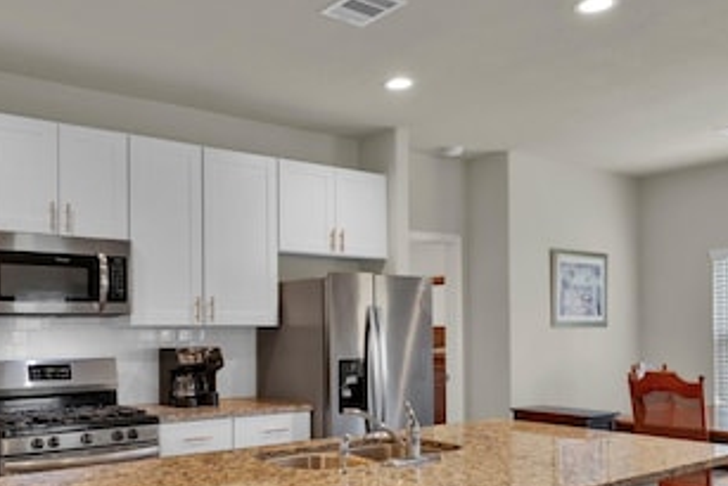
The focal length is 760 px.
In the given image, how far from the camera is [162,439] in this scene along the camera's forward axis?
141 inches

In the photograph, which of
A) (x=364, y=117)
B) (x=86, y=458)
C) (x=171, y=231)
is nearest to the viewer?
(x=86, y=458)

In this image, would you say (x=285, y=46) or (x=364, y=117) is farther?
(x=364, y=117)

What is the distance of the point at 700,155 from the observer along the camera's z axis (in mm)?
6179

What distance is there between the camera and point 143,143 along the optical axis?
3967 mm

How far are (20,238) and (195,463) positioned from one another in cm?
170

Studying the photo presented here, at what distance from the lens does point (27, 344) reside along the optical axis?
3723 mm

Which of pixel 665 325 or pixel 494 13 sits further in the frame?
pixel 665 325

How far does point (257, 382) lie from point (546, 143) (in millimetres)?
2676

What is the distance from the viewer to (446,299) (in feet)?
19.9

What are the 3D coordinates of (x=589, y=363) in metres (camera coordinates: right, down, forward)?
(1.81, 1.01, 6.33)

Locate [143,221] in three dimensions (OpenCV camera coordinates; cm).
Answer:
(-116, -10, 393)

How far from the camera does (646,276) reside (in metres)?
6.86

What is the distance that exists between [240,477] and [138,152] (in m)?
2.28

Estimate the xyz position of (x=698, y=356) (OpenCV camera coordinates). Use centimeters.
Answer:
(270, 96, 645)

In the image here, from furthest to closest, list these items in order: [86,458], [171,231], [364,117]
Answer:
[364,117]
[171,231]
[86,458]

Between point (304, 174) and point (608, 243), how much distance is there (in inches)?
123

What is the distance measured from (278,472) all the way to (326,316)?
1992 millimetres

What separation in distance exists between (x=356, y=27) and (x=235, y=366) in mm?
2123

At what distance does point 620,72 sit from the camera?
4200 mm

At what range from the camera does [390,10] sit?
10.8ft

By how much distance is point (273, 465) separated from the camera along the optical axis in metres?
2.40

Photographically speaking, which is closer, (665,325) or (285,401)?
(285,401)
